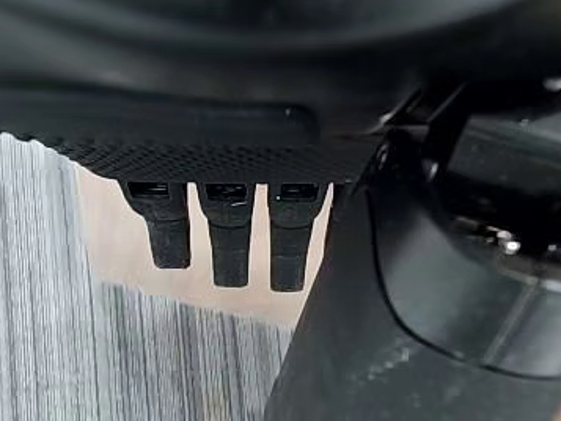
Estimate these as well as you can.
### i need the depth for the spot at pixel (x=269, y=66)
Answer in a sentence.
From where the picture was taken, the spot at pixel (x=269, y=66) is about 5.3 cm away.

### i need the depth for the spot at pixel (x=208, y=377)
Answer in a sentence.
From where the picture was taken, the spot at pixel (x=208, y=377) is about 64.6 cm away.

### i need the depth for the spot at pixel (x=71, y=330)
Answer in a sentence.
From where the picture was taken, the spot at pixel (x=71, y=330) is about 61.5 cm away.

